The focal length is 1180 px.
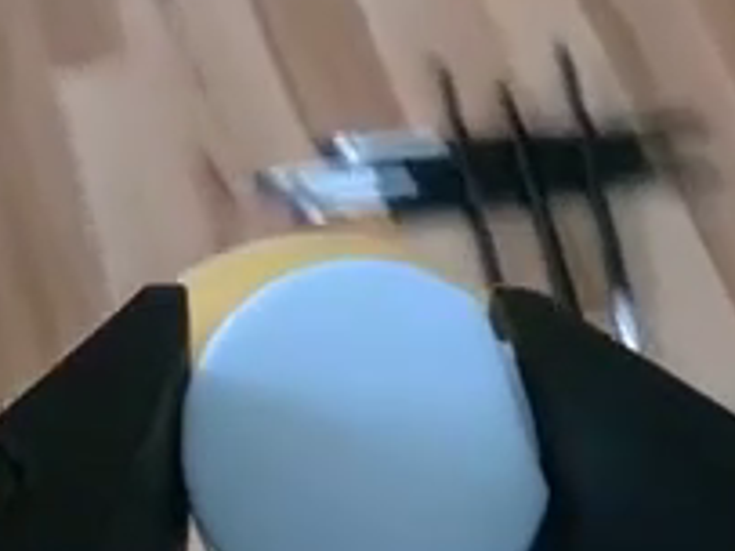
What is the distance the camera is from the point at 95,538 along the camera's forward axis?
0.211 ft

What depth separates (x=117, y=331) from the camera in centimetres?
9.4

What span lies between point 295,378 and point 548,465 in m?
0.021

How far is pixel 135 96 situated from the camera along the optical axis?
1.561ft

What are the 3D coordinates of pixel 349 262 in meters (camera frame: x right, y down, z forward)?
(-0.002, -0.001, 0.088)

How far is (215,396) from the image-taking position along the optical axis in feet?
0.278

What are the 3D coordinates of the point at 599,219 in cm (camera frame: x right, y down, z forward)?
(8.6, -2.2, 45.8)

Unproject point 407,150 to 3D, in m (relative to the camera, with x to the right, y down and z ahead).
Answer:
(0.015, -0.050, 0.467)

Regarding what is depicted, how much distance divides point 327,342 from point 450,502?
0.014 meters

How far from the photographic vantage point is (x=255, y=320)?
8.6 cm

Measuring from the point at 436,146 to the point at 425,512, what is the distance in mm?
389

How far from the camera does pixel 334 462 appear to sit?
85 millimetres

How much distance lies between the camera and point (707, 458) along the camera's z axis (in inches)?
2.97

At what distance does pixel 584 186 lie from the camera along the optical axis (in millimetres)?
464

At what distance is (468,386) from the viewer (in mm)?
88

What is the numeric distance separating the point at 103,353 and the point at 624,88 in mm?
423
